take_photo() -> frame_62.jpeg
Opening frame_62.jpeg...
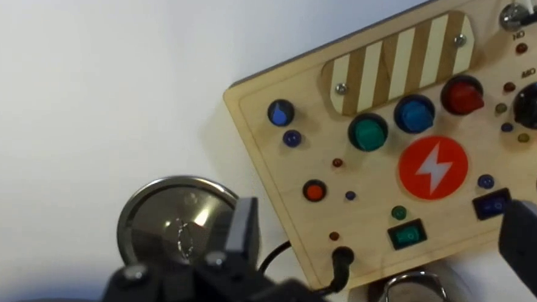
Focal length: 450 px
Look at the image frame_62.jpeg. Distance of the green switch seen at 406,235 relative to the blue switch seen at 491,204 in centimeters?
approx. 5.1 cm
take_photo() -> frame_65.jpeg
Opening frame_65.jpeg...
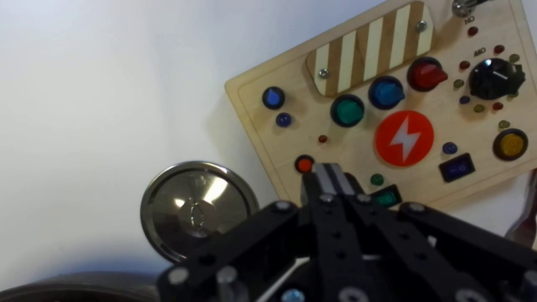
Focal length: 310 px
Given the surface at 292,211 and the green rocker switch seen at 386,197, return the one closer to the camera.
the surface at 292,211
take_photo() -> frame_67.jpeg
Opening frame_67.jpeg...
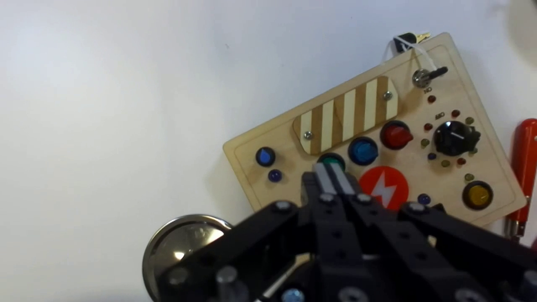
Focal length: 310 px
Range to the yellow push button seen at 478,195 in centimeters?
approx. 22.7 cm
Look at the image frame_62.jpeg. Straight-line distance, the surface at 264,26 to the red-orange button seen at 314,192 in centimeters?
approx. 10.4 cm
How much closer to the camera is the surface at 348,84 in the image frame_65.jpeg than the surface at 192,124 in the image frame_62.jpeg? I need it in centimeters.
9.6 cm
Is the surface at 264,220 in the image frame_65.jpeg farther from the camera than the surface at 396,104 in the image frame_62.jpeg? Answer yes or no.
no
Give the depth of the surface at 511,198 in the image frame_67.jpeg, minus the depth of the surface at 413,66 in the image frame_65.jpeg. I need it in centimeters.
3.4 cm
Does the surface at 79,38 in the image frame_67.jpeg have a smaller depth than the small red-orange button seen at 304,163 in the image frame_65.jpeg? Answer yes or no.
no
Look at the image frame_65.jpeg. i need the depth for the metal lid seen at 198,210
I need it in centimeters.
approx. 26.0 cm
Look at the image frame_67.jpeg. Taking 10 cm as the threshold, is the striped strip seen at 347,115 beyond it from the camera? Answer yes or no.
yes
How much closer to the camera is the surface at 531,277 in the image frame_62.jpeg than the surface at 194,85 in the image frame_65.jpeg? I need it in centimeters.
10.3 cm
